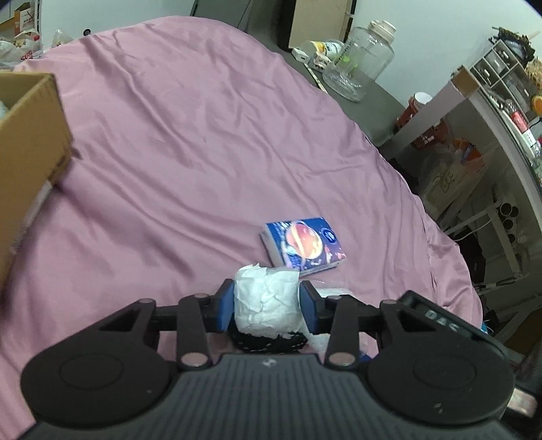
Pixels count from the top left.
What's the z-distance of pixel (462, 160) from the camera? 529 mm
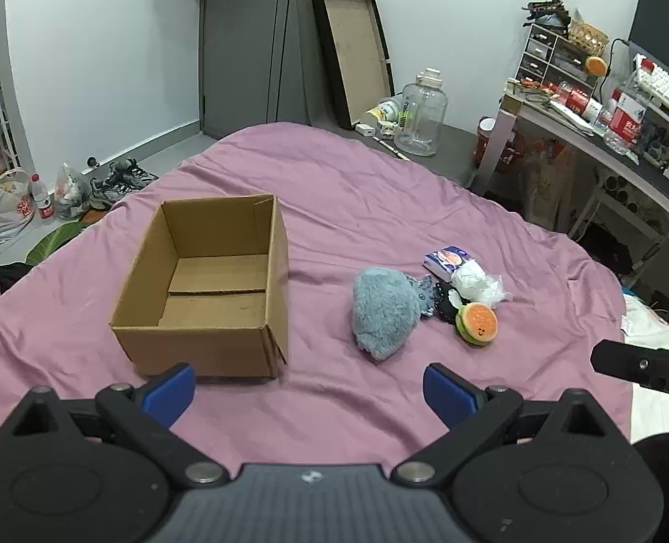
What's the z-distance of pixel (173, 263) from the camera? 443 mm
